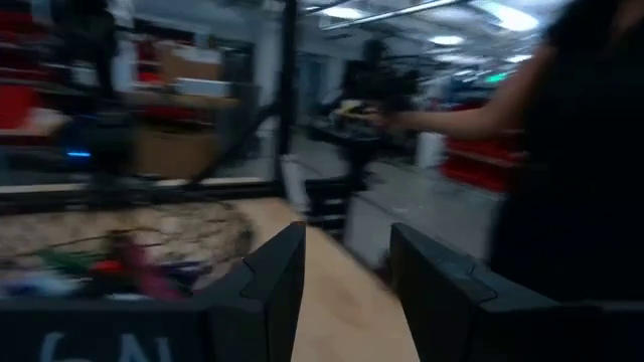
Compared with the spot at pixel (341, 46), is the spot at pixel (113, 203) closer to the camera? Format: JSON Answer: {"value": true}
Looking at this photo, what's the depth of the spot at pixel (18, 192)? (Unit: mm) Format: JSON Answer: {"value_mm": 618}
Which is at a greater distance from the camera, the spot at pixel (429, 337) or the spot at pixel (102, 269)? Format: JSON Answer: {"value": "spot at pixel (102, 269)"}
